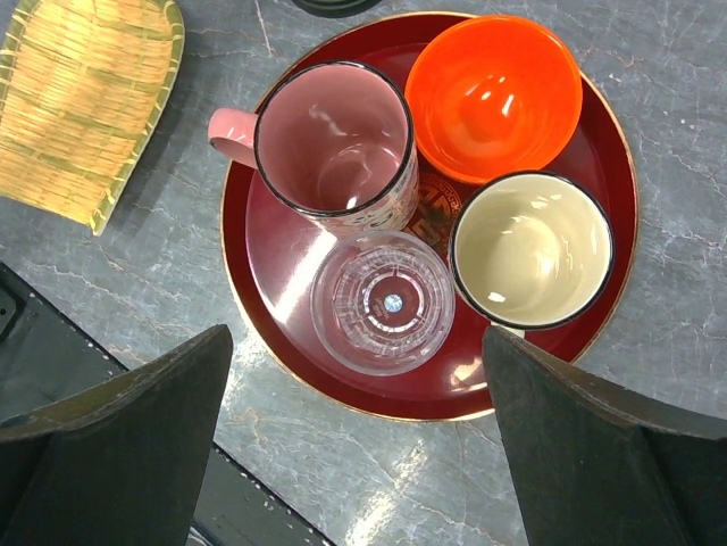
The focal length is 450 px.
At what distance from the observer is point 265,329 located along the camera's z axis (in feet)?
1.12

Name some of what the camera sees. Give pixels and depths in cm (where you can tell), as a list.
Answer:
- cream cup (533, 250): 31.8 cm
- round red tray (284, 257): 35.8 cm
- clear glass (384, 302)
- orange bowl (494, 97): 30.7 cm
- pink mug (336, 148): 32.8 cm

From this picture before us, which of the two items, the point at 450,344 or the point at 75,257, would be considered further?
the point at 75,257

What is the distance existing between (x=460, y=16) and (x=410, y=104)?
0.09m

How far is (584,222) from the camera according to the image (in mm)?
248

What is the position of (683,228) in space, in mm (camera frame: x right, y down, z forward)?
(231, -33, 316)

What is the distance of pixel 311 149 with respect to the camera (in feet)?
0.99

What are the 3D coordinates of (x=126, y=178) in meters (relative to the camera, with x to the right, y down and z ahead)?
(-0.188, -0.077, 0.353)

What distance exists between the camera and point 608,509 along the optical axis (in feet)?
0.25

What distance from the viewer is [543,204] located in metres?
0.28

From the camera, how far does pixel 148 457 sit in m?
0.09

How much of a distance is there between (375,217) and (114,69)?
30.8 cm

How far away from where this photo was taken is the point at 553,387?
0.311 feet

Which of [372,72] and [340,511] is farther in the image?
[340,511]

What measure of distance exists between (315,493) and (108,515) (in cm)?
29.8

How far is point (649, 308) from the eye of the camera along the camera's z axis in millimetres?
316

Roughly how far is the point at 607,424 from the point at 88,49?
48.8 centimetres

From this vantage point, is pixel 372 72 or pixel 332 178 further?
pixel 332 178
